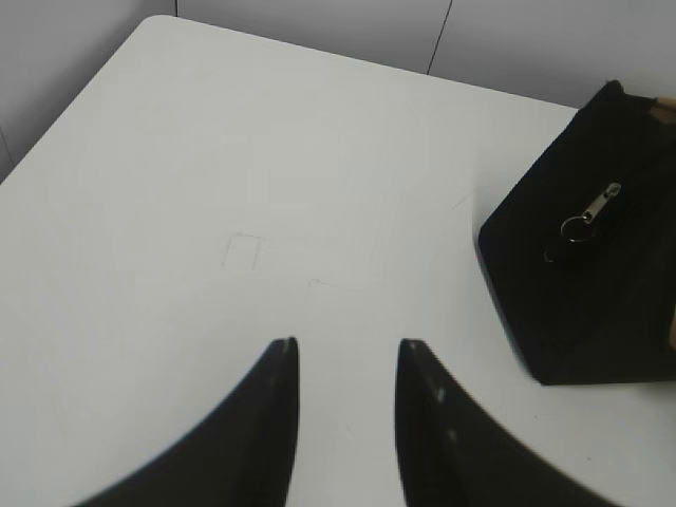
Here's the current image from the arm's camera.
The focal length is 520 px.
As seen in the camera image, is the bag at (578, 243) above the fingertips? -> yes
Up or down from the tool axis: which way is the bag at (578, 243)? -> down
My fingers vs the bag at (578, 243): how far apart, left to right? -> 15.8 cm to the right
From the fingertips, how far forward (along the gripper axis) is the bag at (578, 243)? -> about 23.2 cm
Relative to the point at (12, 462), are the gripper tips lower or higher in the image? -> higher
